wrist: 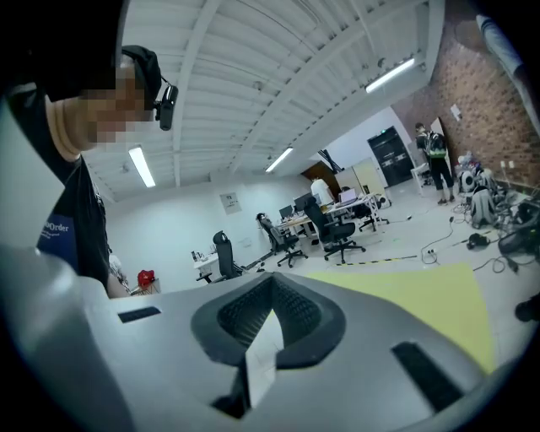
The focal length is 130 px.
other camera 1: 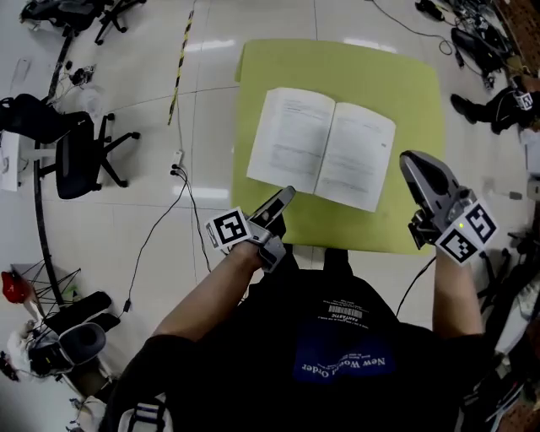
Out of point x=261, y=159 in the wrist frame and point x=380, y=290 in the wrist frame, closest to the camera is point x=380, y=290 in the wrist frame.
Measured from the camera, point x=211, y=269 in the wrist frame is 7.9 feet away.
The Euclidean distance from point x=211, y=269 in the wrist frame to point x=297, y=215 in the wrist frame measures 7.9 feet.
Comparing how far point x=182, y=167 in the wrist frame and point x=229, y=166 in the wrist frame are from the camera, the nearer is point x=182, y=167 in the wrist frame.
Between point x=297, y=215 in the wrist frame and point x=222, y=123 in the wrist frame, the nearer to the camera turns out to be point x=222, y=123 in the wrist frame.
